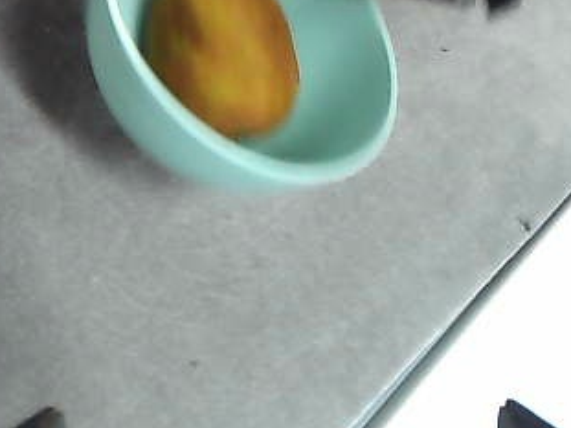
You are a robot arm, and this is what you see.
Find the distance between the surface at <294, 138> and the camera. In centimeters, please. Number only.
36.2
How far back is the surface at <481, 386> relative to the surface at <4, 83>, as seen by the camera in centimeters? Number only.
5.6
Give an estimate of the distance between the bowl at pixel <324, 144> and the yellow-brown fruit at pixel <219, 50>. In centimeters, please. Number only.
6.0
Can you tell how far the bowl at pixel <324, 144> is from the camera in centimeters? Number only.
35.1
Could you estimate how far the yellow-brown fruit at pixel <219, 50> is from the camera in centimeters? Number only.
32.4
